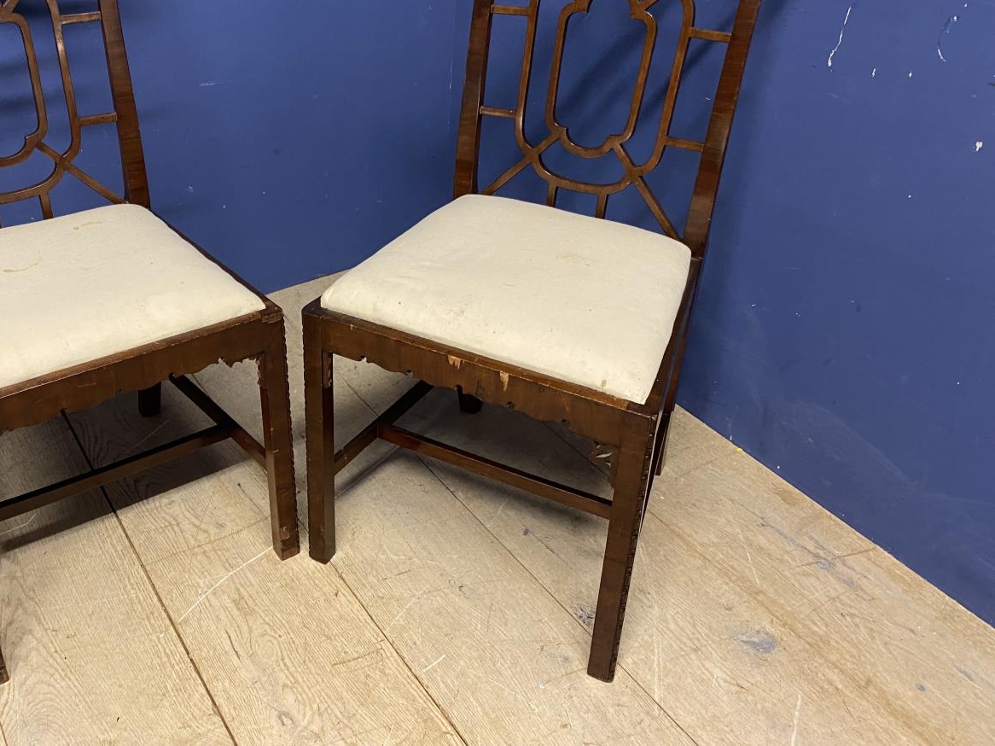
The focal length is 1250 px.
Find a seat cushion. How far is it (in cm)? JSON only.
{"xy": [528, 290], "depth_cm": 162.0}
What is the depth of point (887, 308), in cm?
180.9
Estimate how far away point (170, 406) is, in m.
2.220
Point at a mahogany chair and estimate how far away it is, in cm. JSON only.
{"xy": [552, 264], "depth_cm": 168.7}
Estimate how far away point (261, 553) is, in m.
1.889
